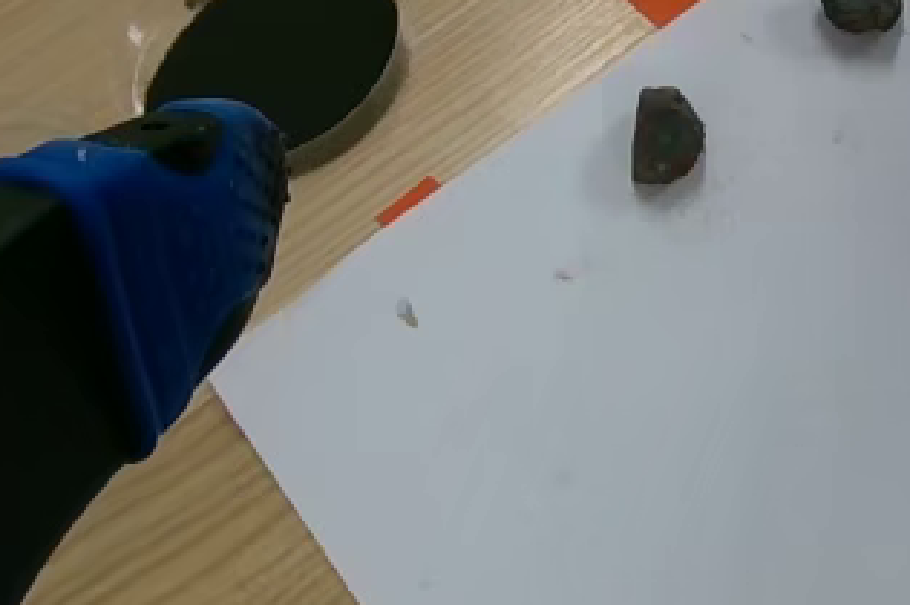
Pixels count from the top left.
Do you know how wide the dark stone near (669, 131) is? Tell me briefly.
0.8 in, roughly.
